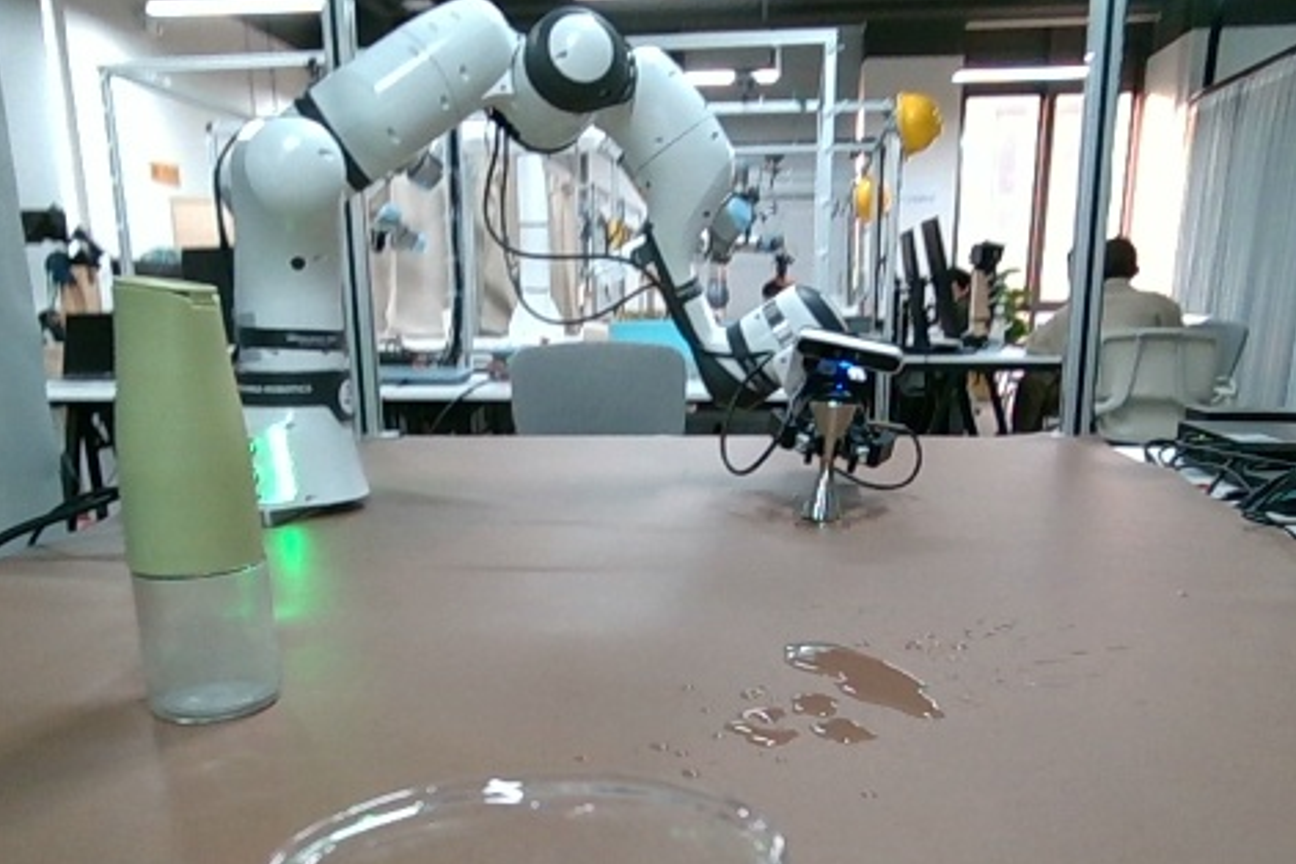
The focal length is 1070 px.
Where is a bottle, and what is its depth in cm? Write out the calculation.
Pixel: (193, 548)
Endpoints: (154, 279), (221, 720)
Apparent size = √((221 − 154)² + (720 − 279)²) = 446 px
Actual size ≈ 23.3 cm
Depth = focal length × actual size ÷ apparent size = 1070 × 23.3 ÷ 446 = 55.9 cm
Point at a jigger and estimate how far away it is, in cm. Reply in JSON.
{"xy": [832, 411], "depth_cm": 108.5}
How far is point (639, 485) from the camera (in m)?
1.295
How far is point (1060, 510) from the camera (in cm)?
113.1
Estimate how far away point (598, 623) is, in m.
0.754
